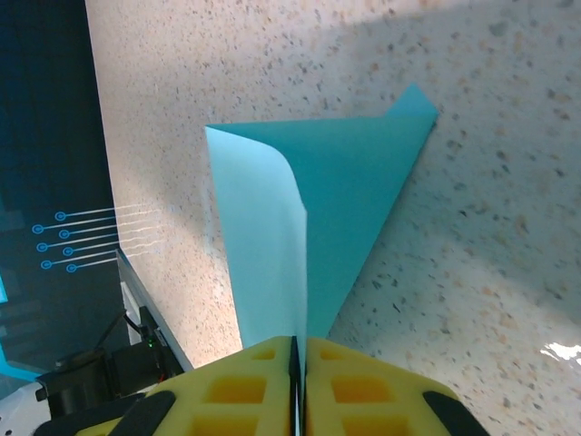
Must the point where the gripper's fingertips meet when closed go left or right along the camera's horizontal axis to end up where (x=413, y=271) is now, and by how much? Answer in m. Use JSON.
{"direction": "right", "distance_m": 0.043}

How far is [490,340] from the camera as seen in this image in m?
0.110

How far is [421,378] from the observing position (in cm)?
6.7

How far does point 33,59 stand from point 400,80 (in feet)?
2.255

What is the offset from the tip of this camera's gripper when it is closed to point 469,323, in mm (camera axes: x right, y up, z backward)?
(56, 1, -21)

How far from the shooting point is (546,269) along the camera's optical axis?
9.3cm

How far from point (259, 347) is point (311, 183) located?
4.8 cm

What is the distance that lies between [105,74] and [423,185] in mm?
548

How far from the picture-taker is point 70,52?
60.3 centimetres

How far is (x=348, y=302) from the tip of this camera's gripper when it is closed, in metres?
0.073

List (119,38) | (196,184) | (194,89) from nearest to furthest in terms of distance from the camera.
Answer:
(194,89), (196,184), (119,38)

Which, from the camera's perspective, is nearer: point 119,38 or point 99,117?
point 119,38

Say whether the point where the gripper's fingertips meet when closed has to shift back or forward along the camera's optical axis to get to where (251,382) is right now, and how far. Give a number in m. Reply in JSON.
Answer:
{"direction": "back", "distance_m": 0.023}

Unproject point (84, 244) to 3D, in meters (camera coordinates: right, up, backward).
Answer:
(-0.415, -0.046, -0.707)

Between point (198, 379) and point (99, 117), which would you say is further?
point (99, 117)

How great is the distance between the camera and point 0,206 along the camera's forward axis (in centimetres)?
61.1

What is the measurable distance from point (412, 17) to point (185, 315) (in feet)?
1.195

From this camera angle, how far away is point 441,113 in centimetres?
10.9

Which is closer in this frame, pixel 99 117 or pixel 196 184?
pixel 196 184

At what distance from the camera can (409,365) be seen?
0.139 m

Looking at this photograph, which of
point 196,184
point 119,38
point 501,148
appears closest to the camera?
point 501,148

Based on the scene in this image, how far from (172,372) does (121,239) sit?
0.300 metres

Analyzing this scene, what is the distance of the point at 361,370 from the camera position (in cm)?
7.0

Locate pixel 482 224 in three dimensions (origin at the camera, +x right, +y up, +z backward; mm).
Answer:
(57, -1, -105)

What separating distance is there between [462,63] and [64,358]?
0.520 metres

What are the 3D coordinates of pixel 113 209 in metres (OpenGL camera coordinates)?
(-0.362, 0.025, -0.720)

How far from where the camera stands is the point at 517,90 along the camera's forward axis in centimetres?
9.1
